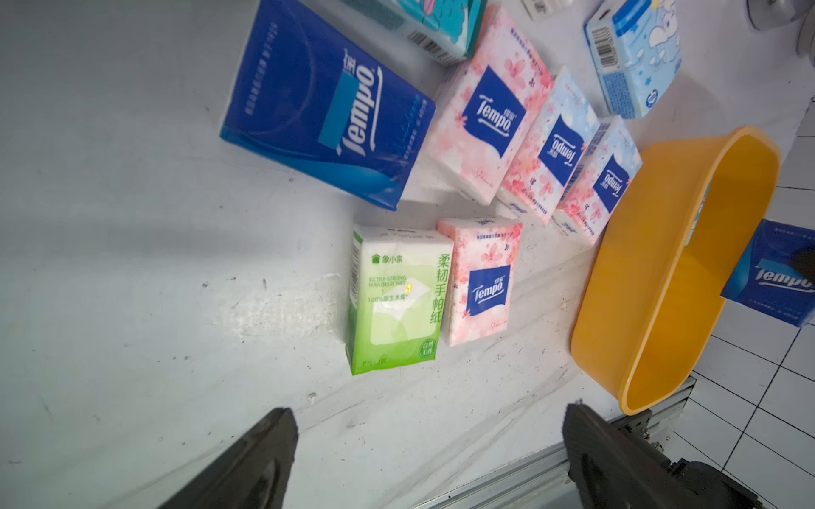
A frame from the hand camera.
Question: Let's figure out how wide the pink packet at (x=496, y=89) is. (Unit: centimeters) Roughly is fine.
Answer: roughly 5 cm

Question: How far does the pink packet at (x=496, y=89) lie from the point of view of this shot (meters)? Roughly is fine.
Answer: roughly 0.14 m

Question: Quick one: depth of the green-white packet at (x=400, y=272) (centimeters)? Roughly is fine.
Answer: roughly 14 cm

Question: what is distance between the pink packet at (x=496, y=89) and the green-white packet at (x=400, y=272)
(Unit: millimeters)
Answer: roughly 95 mm

